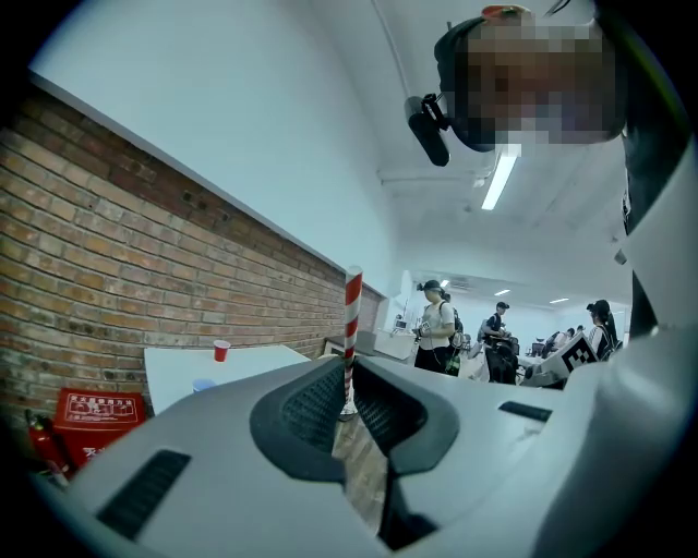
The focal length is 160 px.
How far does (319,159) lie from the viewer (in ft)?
3.241

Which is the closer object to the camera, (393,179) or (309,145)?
(309,145)

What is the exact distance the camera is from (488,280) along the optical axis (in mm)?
2890

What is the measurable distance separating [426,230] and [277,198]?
11.423ft

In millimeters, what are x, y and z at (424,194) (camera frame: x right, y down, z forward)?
(1338, -1465, 2594)

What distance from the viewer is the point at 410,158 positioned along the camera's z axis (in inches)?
78.81

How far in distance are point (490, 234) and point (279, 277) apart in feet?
13.057

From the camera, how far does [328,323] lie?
1717 mm

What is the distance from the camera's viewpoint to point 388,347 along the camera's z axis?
5.081 ft

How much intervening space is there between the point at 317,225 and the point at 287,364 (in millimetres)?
904

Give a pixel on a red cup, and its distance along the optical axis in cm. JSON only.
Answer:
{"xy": [220, 350], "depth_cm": 58.9}

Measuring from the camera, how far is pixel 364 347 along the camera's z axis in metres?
1.667

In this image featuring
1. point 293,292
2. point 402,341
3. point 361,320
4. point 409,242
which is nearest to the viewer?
point 293,292

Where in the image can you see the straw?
(351, 328)

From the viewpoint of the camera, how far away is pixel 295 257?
3.778ft

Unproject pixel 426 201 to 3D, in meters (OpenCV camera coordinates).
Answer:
(1.449, -1.420, 2.749)

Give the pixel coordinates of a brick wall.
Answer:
(132, 274)

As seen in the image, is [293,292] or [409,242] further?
[409,242]

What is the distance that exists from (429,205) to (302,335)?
121.83 inches

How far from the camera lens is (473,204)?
2216mm
